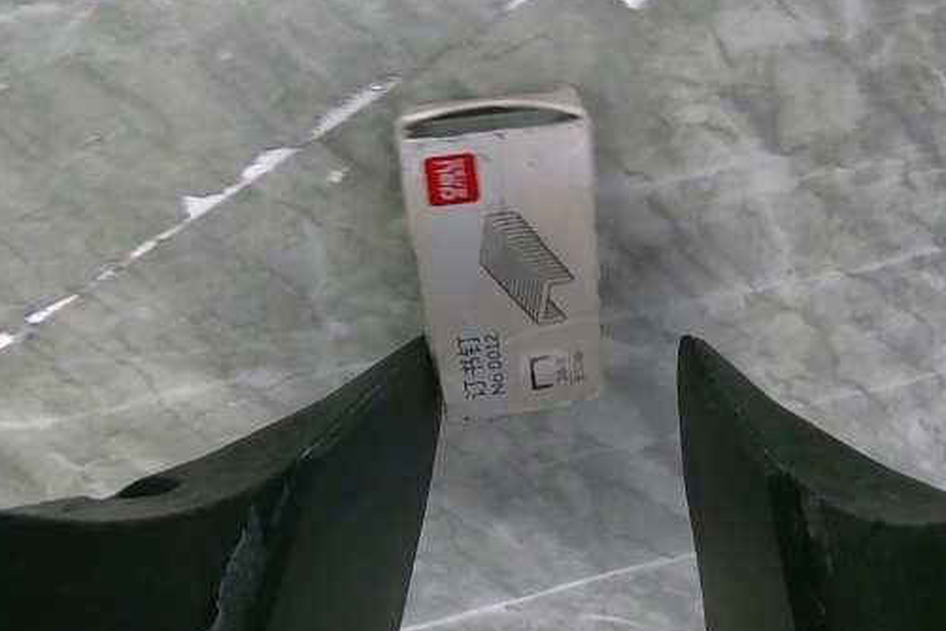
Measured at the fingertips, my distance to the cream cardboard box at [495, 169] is 45 mm.
